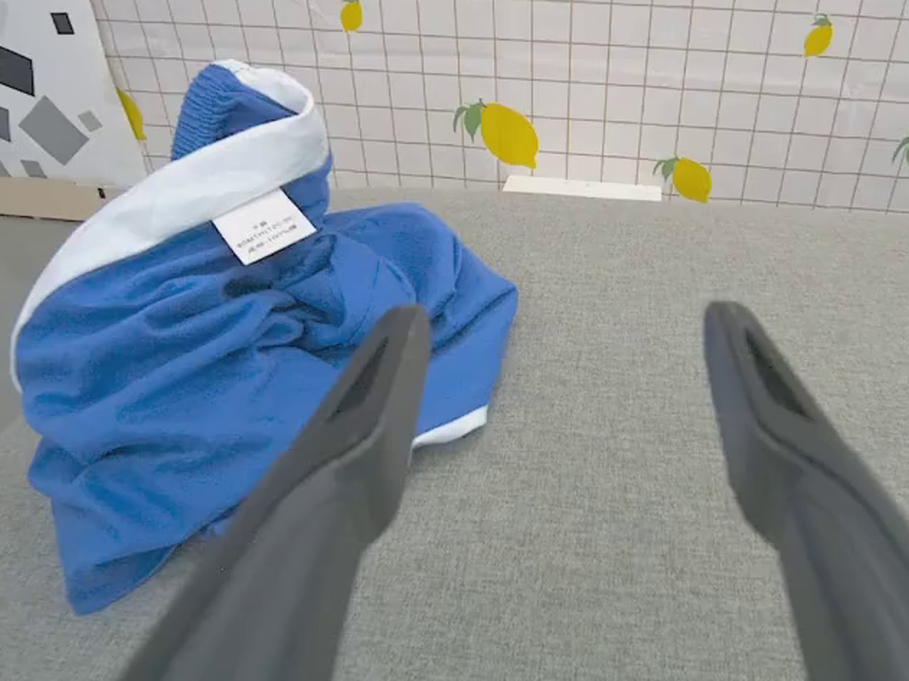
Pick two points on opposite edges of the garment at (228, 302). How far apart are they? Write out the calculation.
True size ≈ 16.4 cm
Opposite edges: (22, 401), (423, 209)
Apparent size = √((423 - 22)² + (401 - 209)²) = 445 px
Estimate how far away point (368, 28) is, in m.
0.90
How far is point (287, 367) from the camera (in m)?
0.25
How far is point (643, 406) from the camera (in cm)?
28.4
